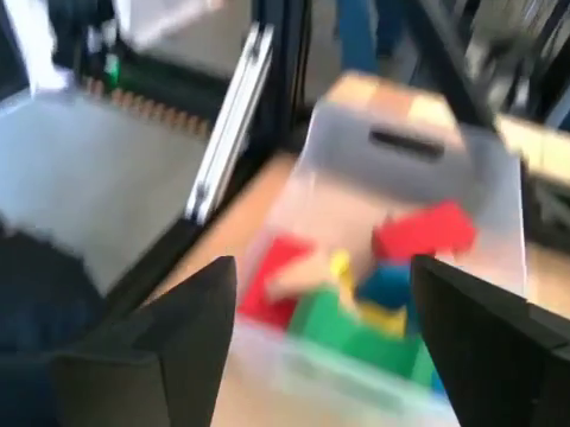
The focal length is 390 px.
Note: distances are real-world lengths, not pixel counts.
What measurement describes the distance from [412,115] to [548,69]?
196.8 centimetres

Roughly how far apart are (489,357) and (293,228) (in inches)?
8.52

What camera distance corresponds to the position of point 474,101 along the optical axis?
0.855 feet

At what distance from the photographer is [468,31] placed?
2415 mm

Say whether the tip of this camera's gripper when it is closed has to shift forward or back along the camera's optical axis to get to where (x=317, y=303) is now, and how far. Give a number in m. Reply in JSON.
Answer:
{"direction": "forward", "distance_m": 0.058}

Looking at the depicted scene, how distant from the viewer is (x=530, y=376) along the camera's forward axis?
61 mm

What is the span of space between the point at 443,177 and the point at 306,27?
0.505 feet

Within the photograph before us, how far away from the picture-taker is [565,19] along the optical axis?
6.562 feet

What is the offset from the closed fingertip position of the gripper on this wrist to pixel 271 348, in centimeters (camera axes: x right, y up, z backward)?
(-1.6, -3.8, -5.5)

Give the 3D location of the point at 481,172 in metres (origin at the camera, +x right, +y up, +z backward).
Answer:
(0.138, 0.029, -0.271)

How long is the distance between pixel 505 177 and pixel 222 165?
0.648 feet

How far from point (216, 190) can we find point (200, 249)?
0.158 feet

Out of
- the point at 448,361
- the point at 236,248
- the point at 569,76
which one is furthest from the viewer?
the point at 569,76

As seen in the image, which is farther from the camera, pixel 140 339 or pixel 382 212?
pixel 382 212

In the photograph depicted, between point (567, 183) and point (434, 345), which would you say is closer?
point (434, 345)

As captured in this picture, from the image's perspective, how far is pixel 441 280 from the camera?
0.09 metres

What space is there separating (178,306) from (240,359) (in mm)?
154

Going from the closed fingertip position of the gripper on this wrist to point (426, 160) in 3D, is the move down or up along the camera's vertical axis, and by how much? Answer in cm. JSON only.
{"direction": "up", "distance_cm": 5.8}

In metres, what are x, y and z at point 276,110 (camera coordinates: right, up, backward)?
(-0.008, 0.088, -0.333)

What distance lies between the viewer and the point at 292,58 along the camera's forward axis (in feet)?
0.99

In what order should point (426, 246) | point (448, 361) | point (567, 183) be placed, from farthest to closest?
1. point (567, 183)
2. point (426, 246)
3. point (448, 361)

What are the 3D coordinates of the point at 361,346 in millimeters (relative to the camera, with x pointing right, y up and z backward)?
(32, -56, -162)

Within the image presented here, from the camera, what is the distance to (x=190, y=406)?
0.242 ft

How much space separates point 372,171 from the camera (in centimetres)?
30.5

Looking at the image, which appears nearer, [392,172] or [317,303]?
[317,303]

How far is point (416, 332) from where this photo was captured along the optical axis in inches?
7.65

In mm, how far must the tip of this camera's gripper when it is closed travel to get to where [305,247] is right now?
134
